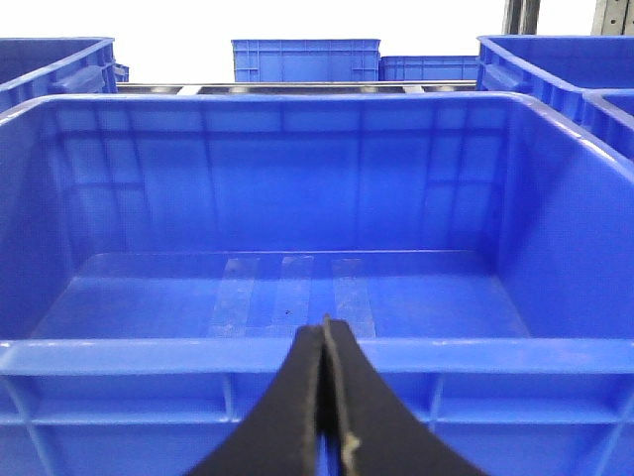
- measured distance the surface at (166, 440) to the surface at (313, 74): 107.4 cm
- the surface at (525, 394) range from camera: 16.6 cm
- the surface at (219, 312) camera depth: 40.2 cm
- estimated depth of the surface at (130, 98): 41.4 cm
